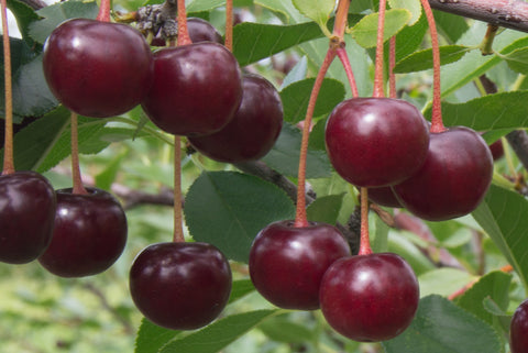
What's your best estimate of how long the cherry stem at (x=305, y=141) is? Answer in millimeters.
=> Around 39 millimeters long.
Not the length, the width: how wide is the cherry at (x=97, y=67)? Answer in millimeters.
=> The cherry at (x=97, y=67): about 20 millimeters.
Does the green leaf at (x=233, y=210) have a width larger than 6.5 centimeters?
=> no
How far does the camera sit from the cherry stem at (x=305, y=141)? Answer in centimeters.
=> Close to 24.0 centimeters.
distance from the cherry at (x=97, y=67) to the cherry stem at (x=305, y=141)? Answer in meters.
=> They're about 0.052 meters apart.
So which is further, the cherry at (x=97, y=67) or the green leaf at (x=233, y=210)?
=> I think the green leaf.
